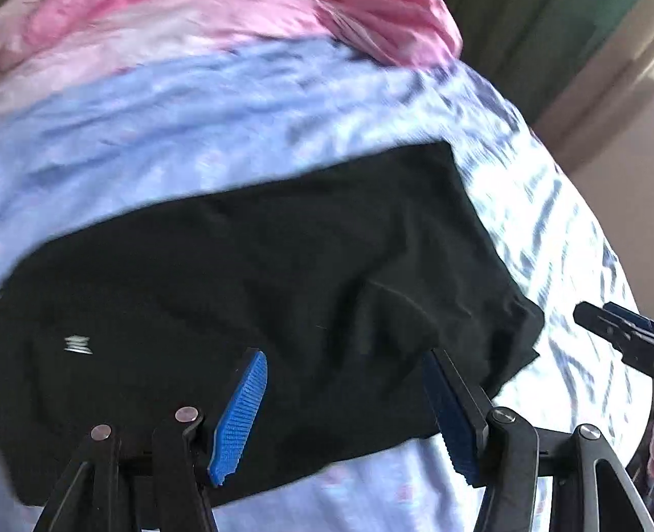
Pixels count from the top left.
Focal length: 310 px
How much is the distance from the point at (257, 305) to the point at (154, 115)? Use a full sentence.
A string stretched from the point at (257, 305) to the point at (154, 115) would measure 23cm.
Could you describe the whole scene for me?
A dark cloth with a small white mark is spread over a light blue and white patterned sheet, with bunched pink fabric along the top. Black mechanical gripper fingers, some with blue pads, come in from the bottom and right side. Green and beige areas fill the background at the upper right.
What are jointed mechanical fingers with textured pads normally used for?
They are normally used for gripping and picking things up.
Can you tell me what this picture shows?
A black piece of clothing or fabric lies on a pale blue patterned sheet, with black gripper fingers reaching in from the bottom.
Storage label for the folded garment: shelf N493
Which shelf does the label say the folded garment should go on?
It should go on shelf N493.
